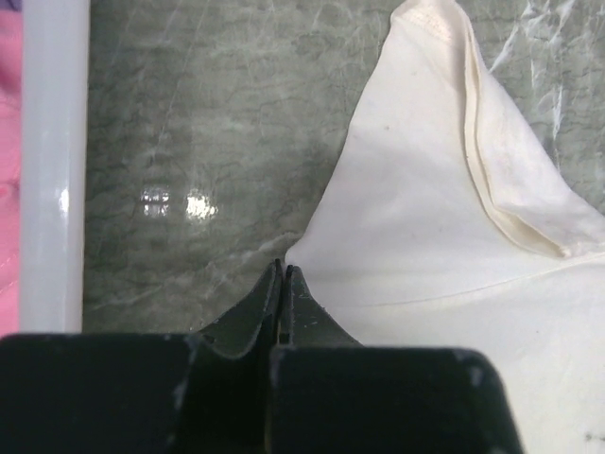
> Which one is deeper in the image, the surface at (167, 141) or the surface at (26, 57)? Return JSON.
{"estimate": "surface at (167, 141)"}
> the depth at the surface at (597, 119) (inches)? Return JSON.
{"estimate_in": 9.1}
> Report the point-to-point distance between the surface at (167, 141) and the surface at (446, 302). Report lengths in inches. Return JSON.
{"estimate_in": 7.1}
> How far are the surface at (150, 221) and the surface at (597, 119) from each other (inches)? Return JSON.
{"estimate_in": 10.9}
> Could you estimate how far the surface at (504, 78) is from the camera (inches)? Return JSON.
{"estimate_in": 8.6}
